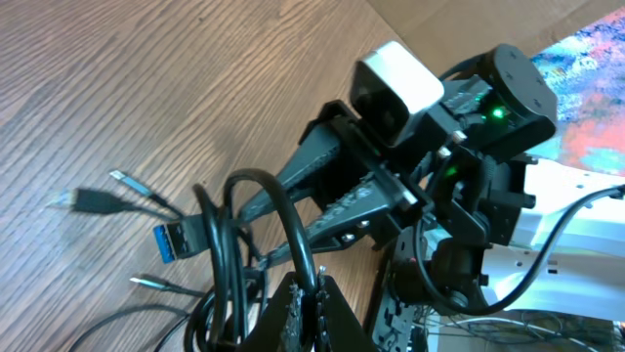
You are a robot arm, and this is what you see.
<question>What depth would a depth sensor at the camera report for pixel (562,130)? (Unit: centimeters)</question>
<answer>~80.1cm.</answer>
<question>What's the camera's distance to pixel (383,66)? (Unit: centimeters)</question>
<answer>~15.6cm.</answer>
<question>Taking depth into account, what's the distance between pixel (562,130) and pixel (383,66)? (Unit: centimeters)</question>
<answer>~88.5cm.</answer>
